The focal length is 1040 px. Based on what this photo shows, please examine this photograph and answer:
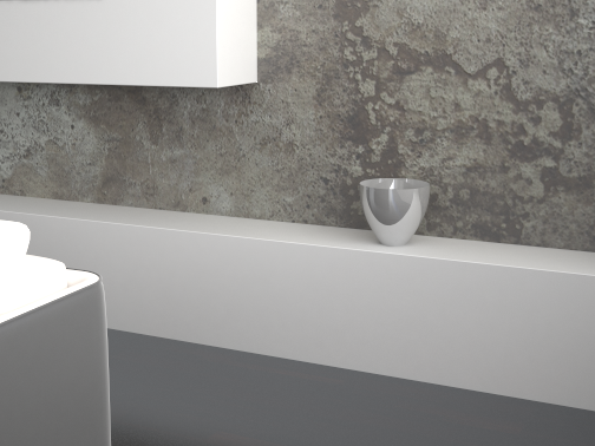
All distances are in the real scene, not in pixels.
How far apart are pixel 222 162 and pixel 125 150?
1.37 ft

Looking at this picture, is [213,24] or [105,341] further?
[213,24]

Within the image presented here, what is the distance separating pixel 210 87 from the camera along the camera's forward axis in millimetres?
3663

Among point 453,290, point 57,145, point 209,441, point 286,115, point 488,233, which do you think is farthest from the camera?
point 57,145

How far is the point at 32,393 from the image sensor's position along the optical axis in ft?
5.26

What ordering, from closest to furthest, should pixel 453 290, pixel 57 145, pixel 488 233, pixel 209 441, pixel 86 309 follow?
pixel 86 309 < pixel 209 441 < pixel 453 290 < pixel 488 233 < pixel 57 145

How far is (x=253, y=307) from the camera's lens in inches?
135

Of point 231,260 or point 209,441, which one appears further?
point 231,260

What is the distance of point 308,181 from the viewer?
11.7 feet

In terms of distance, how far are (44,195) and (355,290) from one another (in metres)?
1.47

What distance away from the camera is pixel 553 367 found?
3.04 meters

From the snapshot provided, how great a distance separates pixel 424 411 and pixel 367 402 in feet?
0.53

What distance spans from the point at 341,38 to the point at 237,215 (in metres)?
0.74

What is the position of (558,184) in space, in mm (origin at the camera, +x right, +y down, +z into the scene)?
(785, -119, 3222)

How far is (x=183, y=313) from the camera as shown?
11.6 feet

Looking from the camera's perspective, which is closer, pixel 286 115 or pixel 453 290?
pixel 453 290

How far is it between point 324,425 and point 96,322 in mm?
1249

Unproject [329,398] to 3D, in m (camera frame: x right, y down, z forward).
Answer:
(0.09, 0.51, 3.07)

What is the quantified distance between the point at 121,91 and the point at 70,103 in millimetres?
245

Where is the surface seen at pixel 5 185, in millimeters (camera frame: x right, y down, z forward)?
(-1188, -149, 4147)

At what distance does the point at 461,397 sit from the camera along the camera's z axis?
311cm

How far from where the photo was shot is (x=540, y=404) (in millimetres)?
3064

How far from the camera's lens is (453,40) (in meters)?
3.27
